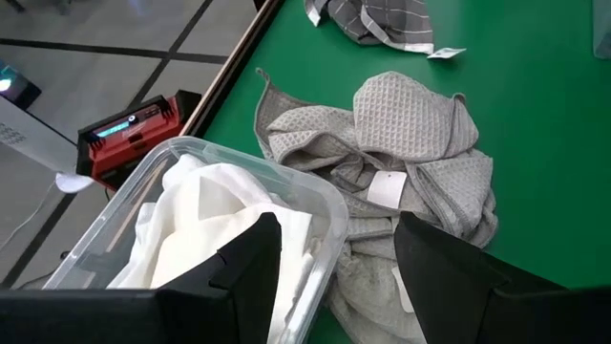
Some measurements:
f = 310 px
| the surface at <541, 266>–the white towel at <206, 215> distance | 32 centimetres |
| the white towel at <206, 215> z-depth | 23 centimetres |
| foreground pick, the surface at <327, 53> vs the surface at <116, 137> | The surface at <327, 53> |
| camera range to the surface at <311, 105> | 40 centimetres |
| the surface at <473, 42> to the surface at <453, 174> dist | 27 centimetres |
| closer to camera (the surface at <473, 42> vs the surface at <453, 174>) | The surface at <453, 174> |
